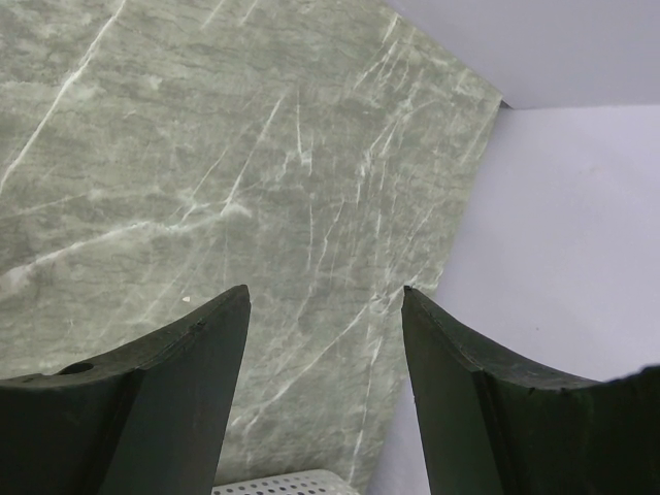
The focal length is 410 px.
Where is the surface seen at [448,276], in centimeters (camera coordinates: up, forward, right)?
(-3.6, 46.3, 12.5)

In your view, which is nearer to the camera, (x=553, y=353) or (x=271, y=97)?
(x=271, y=97)

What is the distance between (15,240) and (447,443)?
0.264 metres

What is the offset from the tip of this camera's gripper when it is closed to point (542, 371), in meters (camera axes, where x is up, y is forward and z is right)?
(-0.005, -0.076, 0.043)

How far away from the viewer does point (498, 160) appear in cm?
45.5

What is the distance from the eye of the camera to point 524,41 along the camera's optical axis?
13.02 inches

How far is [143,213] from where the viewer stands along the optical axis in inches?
10.65

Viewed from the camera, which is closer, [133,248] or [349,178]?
[133,248]

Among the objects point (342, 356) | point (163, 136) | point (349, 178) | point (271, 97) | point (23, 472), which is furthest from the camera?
point (342, 356)

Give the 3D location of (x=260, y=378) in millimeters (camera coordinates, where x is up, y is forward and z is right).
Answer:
(-117, 353, -68)

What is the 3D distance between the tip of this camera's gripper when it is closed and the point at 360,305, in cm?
25.2

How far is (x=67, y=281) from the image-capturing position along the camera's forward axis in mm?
255

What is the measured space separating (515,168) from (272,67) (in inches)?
11.30

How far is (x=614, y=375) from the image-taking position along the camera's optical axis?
0.333 metres

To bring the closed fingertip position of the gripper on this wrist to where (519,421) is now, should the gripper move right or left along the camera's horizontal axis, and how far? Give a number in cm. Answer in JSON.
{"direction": "right", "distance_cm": 2.8}

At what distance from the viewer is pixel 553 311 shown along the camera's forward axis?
1.248ft

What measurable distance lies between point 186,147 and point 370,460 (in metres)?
0.390

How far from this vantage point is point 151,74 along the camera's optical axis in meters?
0.253

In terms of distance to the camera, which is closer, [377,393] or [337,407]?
[337,407]

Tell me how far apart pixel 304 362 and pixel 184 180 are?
196mm

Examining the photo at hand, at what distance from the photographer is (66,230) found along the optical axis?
248 millimetres

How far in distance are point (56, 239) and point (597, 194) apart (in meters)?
0.434

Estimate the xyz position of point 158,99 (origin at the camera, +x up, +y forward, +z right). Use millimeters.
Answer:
(94, 258, -115)

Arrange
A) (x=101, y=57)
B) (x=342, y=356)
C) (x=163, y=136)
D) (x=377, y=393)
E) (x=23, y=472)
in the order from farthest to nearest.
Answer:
1. (x=377, y=393)
2. (x=342, y=356)
3. (x=163, y=136)
4. (x=101, y=57)
5. (x=23, y=472)

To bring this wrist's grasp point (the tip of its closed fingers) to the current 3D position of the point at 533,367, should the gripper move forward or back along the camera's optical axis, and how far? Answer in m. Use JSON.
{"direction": "back", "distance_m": 0.072}

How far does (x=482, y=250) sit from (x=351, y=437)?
0.249 meters

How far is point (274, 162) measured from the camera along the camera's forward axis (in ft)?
1.025
